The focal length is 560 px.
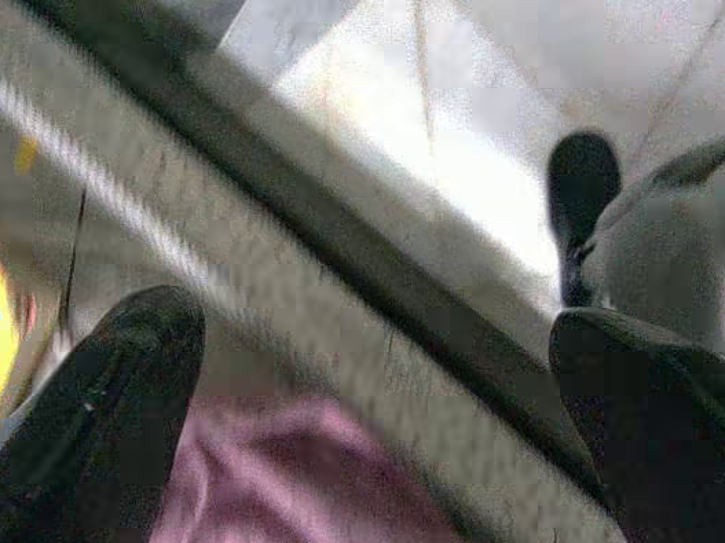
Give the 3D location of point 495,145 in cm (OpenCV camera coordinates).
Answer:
(14.3, -13.6, 61.2)

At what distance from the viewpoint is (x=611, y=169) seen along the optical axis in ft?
1.975

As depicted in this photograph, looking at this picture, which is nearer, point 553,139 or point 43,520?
point 43,520

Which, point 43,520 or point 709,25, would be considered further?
point 709,25

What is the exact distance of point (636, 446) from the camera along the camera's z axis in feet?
0.258

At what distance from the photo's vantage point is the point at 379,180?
625mm

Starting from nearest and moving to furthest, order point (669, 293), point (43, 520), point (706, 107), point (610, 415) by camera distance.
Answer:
point (43, 520) → point (610, 415) → point (669, 293) → point (706, 107)

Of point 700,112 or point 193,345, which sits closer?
point 193,345

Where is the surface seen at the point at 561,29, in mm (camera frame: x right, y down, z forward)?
(213, -259, 612)

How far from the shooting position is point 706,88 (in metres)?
0.586

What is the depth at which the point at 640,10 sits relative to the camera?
0.601 metres

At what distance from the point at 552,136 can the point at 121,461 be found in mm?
612

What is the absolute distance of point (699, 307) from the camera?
226 millimetres

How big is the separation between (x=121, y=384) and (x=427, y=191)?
0.573 metres

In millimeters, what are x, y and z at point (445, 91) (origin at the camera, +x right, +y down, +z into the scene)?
(89, -197, 620)

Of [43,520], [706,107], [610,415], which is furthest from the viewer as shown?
[706,107]

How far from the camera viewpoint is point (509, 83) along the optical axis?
2.012ft

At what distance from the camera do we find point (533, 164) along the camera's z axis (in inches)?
23.98

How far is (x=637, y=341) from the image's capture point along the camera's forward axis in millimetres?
81

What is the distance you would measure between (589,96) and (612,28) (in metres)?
0.074

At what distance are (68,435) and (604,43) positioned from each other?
0.669 metres

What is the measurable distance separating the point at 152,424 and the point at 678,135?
64.4cm
